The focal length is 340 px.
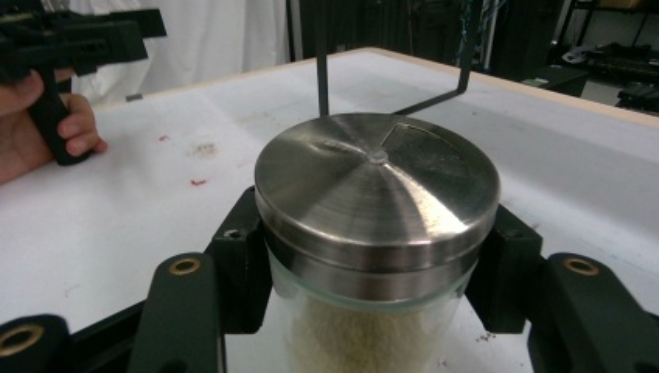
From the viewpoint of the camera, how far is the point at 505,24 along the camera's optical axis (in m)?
2.082

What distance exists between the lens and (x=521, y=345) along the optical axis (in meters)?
0.141

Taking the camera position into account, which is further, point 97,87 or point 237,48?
point 237,48

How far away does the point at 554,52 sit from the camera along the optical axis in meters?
2.625

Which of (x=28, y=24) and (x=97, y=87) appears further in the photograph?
(x=97, y=87)

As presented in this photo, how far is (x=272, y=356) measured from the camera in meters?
0.142

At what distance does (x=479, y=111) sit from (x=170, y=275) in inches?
13.76

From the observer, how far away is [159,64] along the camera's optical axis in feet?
4.826

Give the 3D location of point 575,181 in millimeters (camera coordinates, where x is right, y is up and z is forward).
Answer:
(175, 3, 238)

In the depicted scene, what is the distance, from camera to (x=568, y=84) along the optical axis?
141.9 cm

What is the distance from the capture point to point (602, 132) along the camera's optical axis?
11.65 inches

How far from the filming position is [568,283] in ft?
0.199

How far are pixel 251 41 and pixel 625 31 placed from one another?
8.884 ft

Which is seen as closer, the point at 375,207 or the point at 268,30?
the point at 375,207

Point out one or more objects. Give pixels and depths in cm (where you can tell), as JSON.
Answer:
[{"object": "steel lid", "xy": [376, 182]}, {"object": "jar", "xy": [376, 257], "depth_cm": 5.9}]

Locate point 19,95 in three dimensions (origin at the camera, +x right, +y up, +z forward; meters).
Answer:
(-0.196, 0.057, 0.212)

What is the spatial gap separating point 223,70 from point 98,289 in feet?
5.153

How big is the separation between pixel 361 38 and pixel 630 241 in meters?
1.989
